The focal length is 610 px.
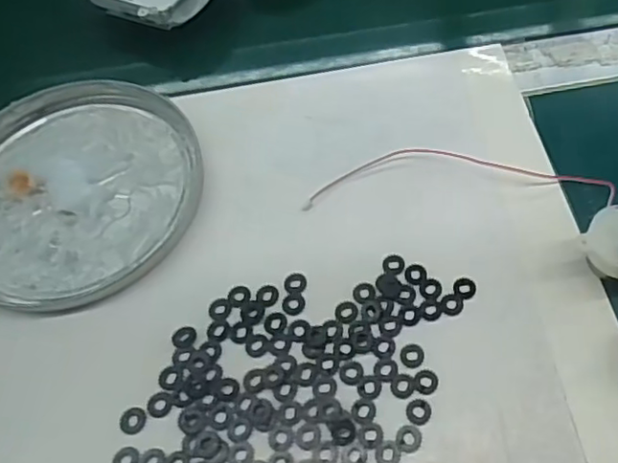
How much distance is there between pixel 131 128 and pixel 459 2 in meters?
0.844

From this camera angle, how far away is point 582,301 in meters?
0.270

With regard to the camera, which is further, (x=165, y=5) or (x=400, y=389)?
(x=165, y=5)

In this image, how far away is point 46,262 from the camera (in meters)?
0.322

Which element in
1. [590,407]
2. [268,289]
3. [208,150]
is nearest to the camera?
[590,407]

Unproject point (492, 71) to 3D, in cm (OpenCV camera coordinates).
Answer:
(10.8, -9.5, 33.9)

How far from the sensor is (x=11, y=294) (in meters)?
0.316

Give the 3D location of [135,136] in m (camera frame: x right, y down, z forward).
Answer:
(-0.094, -0.054, 0.351)

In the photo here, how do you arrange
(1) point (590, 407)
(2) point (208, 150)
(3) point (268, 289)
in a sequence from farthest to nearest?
(2) point (208, 150) > (3) point (268, 289) > (1) point (590, 407)

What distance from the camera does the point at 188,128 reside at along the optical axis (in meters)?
0.345

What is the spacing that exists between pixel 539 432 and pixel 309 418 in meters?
0.096

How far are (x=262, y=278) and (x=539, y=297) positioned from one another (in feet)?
0.431

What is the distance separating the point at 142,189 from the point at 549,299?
214 millimetres

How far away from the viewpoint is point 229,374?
0.920 ft

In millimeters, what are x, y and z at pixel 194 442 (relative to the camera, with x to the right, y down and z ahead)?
(-45, 86, 268)

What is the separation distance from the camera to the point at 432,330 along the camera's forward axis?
276 mm

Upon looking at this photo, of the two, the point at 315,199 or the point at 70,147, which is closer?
the point at 315,199

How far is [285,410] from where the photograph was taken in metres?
0.269

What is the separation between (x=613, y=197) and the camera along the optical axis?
285mm

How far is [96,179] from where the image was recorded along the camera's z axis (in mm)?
338

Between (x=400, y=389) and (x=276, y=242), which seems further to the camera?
(x=276, y=242)

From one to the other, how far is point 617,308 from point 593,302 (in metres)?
0.011

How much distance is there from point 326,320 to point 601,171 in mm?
161
